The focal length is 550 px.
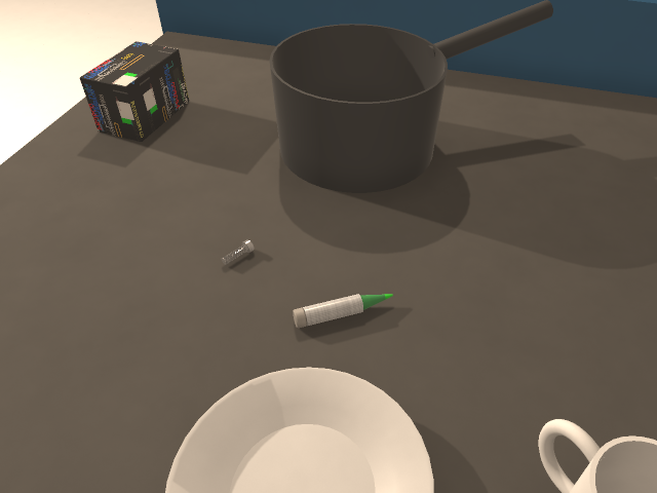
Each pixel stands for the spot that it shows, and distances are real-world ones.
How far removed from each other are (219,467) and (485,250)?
1.074 ft

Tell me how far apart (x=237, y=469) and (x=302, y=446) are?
48 mm

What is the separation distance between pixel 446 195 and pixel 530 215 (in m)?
0.096

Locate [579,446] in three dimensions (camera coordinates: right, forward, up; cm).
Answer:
(15.3, 32.6, -12.2)

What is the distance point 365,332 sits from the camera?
0.486 meters

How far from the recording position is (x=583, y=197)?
619mm

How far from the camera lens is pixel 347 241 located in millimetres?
571

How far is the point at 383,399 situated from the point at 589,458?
149 millimetres

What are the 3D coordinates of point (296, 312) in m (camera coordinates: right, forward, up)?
(-0.028, 0.482, -0.058)

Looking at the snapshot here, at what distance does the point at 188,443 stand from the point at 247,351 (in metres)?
0.099

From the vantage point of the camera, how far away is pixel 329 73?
727 mm

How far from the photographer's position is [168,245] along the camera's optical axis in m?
0.570

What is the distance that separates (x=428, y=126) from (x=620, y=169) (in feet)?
0.844

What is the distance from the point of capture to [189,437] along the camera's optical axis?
396 millimetres

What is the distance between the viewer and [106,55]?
2608mm

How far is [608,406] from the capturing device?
0.427 meters

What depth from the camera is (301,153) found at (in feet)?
2.043

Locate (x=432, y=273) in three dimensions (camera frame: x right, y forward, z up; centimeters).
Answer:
(10.3, 53.6, -2.7)

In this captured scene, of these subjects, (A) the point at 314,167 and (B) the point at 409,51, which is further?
(B) the point at 409,51

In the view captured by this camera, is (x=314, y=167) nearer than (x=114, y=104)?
Yes
